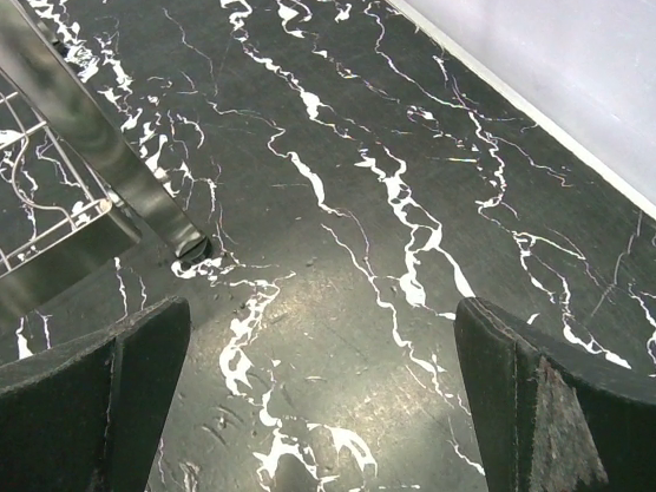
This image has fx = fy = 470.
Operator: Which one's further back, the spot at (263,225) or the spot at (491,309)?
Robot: spot at (263,225)
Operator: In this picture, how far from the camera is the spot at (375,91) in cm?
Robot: 33.8
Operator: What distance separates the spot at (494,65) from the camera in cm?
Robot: 37.2
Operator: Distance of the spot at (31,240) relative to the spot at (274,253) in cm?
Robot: 16.7
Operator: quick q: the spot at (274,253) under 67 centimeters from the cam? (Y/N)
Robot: Y
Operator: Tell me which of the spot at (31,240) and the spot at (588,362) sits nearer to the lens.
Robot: spot at (588,362)
